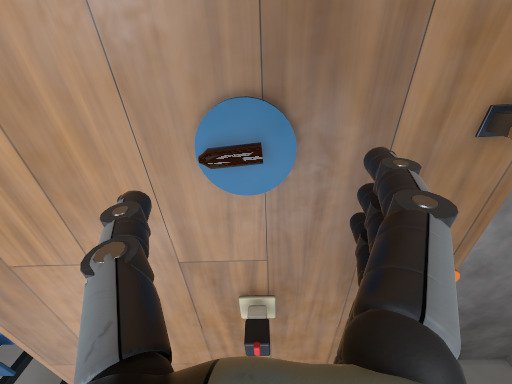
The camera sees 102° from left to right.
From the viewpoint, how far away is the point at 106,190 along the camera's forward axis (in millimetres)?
262

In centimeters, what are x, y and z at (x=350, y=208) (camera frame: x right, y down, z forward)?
(12.3, 2.2, 27.3)

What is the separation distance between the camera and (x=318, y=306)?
1.273 feet

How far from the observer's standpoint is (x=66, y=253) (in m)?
0.32

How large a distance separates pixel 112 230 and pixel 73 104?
0.19 metres

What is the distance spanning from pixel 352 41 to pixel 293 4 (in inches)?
2.31

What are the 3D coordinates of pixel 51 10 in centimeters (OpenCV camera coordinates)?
(-16.9, -15.0, 17.3)

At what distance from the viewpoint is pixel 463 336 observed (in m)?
1.85

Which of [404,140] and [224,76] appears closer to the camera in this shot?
[224,76]

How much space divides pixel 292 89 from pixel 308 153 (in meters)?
0.07

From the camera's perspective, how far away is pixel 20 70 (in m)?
0.20

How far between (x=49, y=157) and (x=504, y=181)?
535 millimetres

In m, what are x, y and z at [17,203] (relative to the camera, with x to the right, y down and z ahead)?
(-0.313, 0.015, 0.274)

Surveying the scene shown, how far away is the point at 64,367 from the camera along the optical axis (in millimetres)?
541

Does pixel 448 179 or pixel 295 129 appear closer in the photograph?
pixel 295 129

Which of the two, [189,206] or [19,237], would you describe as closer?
[189,206]

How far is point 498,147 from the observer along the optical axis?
229mm

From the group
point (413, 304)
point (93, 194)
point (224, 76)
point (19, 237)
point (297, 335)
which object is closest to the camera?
point (413, 304)

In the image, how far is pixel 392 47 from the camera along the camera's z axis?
0.601 feet

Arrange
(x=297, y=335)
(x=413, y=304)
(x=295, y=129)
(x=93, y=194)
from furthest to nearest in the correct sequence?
1. (x=297, y=335)
2. (x=93, y=194)
3. (x=295, y=129)
4. (x=413, y=304)

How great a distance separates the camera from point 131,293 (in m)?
0.07

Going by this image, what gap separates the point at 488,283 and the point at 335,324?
72.92 inches

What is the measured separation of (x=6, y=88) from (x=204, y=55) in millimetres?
198
